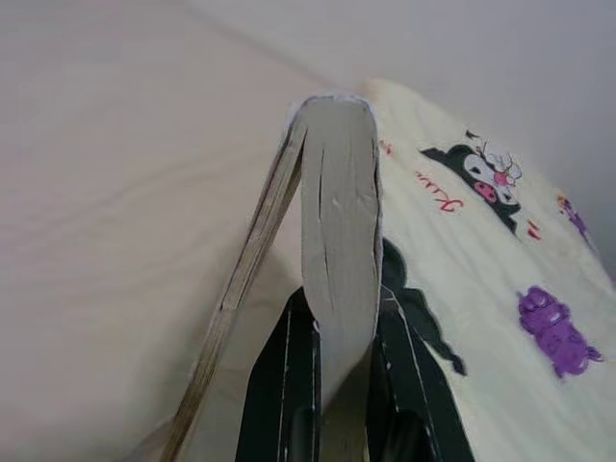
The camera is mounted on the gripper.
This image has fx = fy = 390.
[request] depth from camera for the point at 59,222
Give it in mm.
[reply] 333 mm from the camera.
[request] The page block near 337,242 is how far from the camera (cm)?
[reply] It's roughly 8.2 cm from the lens.
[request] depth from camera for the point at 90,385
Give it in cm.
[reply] About 26.3 cm from the camera.
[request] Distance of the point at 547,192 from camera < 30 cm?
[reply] No.
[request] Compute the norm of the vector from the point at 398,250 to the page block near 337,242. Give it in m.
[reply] Close to 0.349 m.
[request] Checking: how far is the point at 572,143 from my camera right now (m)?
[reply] That's 0.823 m.
